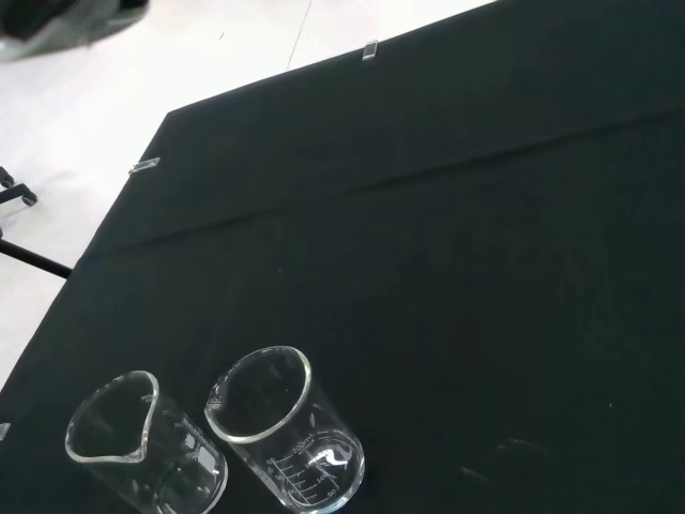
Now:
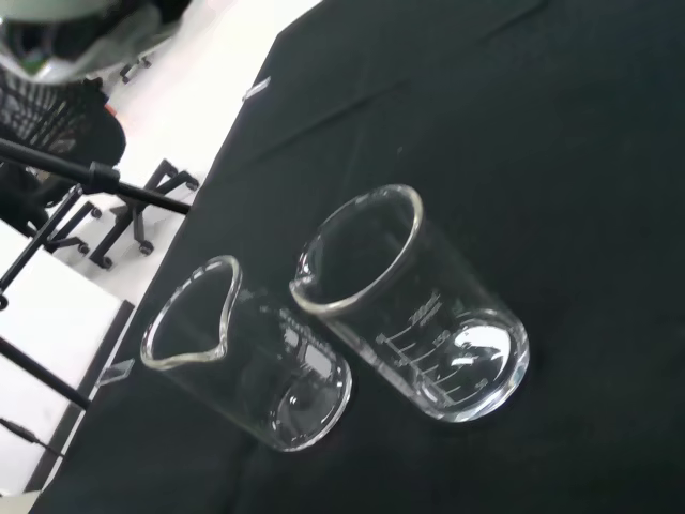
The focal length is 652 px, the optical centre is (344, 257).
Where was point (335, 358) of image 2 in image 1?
[218, 455]
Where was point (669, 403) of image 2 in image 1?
out of view
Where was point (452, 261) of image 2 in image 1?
[323, 406]
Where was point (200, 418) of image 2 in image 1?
[82, 488]
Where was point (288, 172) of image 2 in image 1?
[175, 265]
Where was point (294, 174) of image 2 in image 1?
[182, 268]
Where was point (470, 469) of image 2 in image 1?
out of view
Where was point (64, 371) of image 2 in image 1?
out of view
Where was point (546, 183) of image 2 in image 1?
[388, 335]
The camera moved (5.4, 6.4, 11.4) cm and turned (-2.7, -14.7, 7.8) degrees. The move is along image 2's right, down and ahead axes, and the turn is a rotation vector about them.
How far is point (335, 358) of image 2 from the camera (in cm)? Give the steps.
Same point in image 1: (218, 455)
Lens distortion: small
With the camera's turn undone = (218, 455) rotated by (2.7, 14.7, -7.8) degrees = (412, 423)
Disparity in x = 412 - 335 = 77 px
Pixels from centre = 412 - 344 = 68 px
Depth = (focal length * move right - pixels from centre * move ahead) / disparity = (652 * 5.4 - 68 * 11.4) / 77 = (3520.8 - 775.2) / 77 = 2745.6 / 77 = 35.7 cm
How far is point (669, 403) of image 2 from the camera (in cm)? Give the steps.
Same point in image 1: out of view, so can't triangulate
Estimated depth ≈ 24.7 cm
